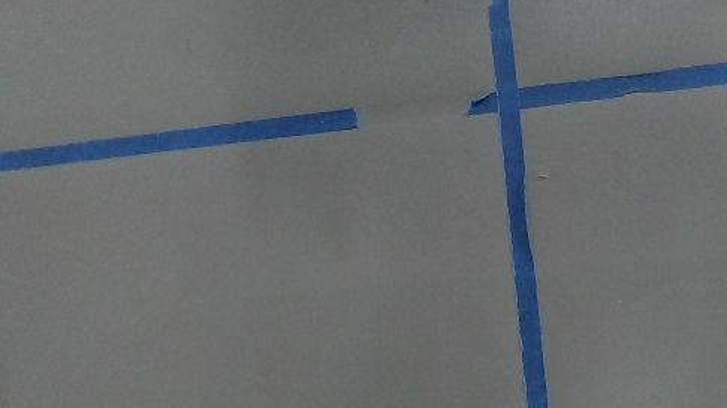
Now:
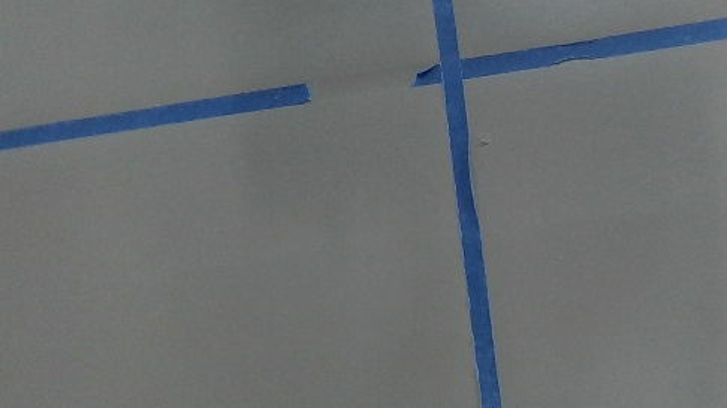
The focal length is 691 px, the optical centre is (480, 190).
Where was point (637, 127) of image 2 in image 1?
[705, 166]
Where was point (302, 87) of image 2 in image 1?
[350, 112]
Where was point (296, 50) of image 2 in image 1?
[344, 73]
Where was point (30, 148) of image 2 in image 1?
[61, 168]
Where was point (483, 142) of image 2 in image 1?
[540, 176]
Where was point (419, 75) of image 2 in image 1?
[474, 103]
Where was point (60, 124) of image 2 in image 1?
[93, 144]
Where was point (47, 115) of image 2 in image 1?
[79, 134]
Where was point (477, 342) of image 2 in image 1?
[529, 387]
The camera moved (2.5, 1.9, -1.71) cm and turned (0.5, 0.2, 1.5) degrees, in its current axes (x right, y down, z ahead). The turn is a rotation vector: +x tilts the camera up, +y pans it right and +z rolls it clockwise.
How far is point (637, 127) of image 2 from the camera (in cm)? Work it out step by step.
Match in image 1: (705, 166)
Lens distortion: small
Without the rotation = (705, 166) rotated by (-0.5, -0.2, -1.5) degrees = (702, 166)
Shift in x = 702 - 637 = 65 px
Pixels from centre = 702 - 480 = 222 px
Depth = (focal length * move right - pixels from centre * move ahead) / shift = (691 * 2.5 - 222 * (-1.71)) / 65 = (1727.5 - (-379.62)) / 65 = 2107.12 / 65 = 32.4 cm
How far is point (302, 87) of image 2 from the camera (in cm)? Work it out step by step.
Match in image 1: (350, 112)
Lens distortion: small
Without the rotation = (350, 112) rotated by (-0.5, -0.2, -1.5) degrees = (346, 122)
Shift in x = 346 - 302 = 44 px
Pixels from centre = 346 - 480 = -134 px
Depth = (focal length * move right - pixels from centre * move ahead) / shift = (691 * 2.5 - (-134) * (-1.71)) / 44 = (1727.5 - 229.14) / 44 = 1498.36 / 44 = 34.1 cm
